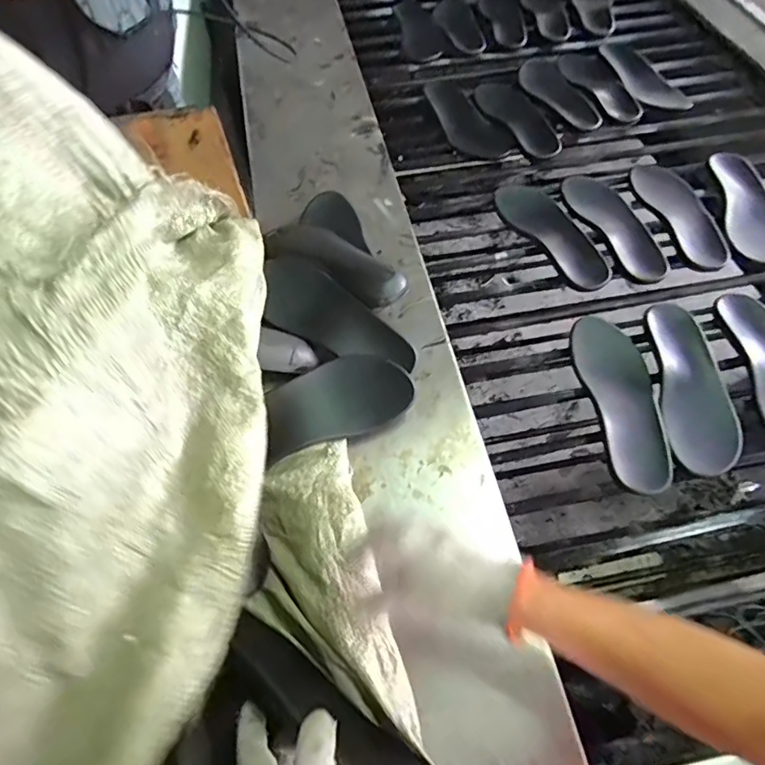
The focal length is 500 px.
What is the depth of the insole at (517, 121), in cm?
96.3
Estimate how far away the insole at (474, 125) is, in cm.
96.6
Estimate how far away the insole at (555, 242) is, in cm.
80.5
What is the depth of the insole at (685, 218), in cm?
83.6
